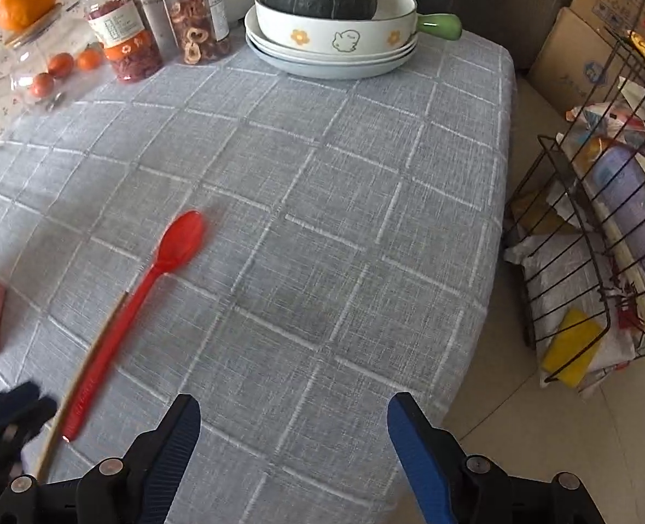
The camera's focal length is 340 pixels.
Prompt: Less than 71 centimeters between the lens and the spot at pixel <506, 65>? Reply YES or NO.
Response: YES

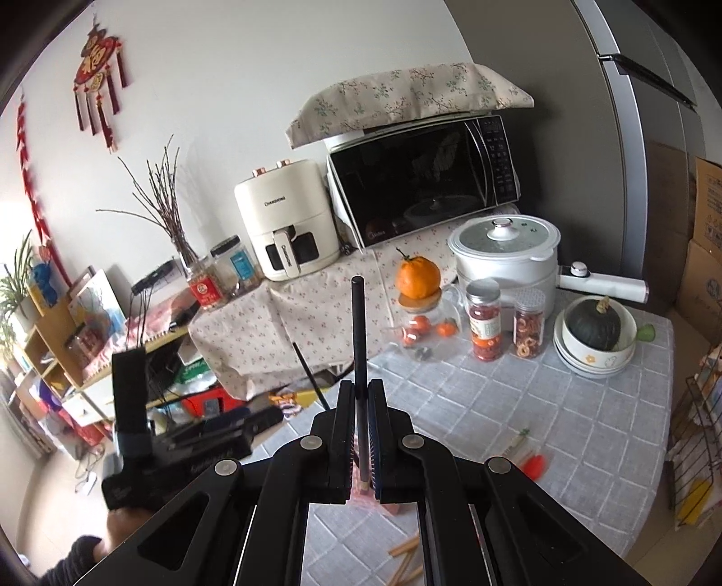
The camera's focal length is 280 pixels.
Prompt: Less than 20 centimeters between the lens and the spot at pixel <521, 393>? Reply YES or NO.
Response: NO

